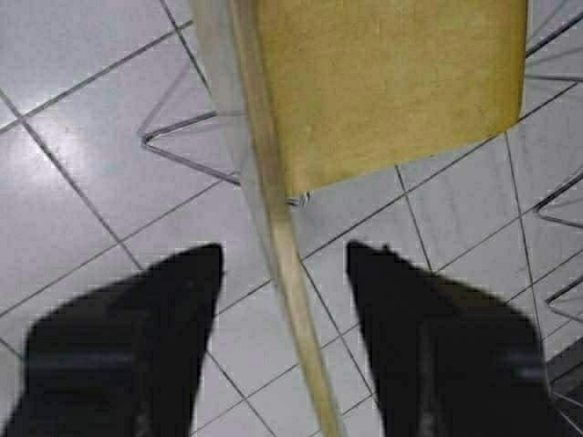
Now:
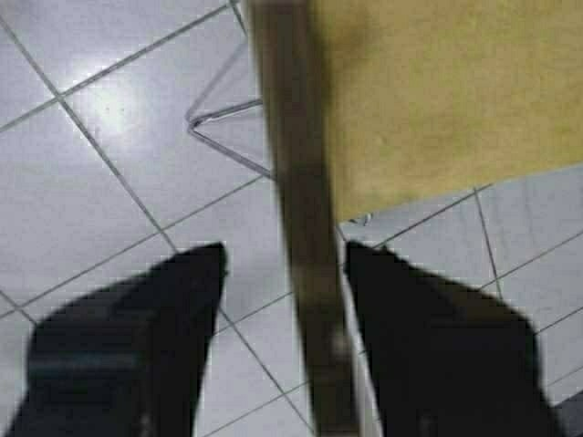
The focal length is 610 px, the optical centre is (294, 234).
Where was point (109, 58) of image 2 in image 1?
[68, 82]
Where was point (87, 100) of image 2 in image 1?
[48, 122]
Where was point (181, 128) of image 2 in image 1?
[134, 143]
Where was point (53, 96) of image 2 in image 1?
[16, 118]
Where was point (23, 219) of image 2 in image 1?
out of view
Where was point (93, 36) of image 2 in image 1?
[52, 62]
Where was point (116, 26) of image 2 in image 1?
[72, 52]
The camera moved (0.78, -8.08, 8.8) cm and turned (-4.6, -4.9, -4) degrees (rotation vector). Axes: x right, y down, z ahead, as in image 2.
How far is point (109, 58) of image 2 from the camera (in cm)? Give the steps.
Match in image 1: (68, 82)
Lens distortion: small
With the camera's turn undone = (68, 82) rotated by (4.6, 4.9, 4) degrees = (134, 20)
Shift in y = 20 − 58 = -38 px
Pixels from centre = 20 − 234 = -214 px
Depth = (focal length × move down − pixels from centre × move ahead) / shift = (610 × (-8.08) − (-214) × 8.8) / (-38) = (-4928.8 − (-1883.2)) / (-38) = -3045.6 / (-38) = 80.1 cm
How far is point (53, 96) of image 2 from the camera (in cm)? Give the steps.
Match in image 1: (16, 118)
Lens distortion: small
With the camera's turn undone = (16, 118) rotated by (4.6, 4.9, 4) degrees = (82, 54)
Shift in y = 54 − 96 = -42 px
Pixels from centre = 54 − 234 = -180 px
Depth = (focal length × move down − pixels from centre × move ahead) / shift = (610 × (-8.08) − (-180) × 8.8) / (-42) = (-4928.8 − (-1584)) / (-42) = -3344.8 / (-42) = 79.6 cm
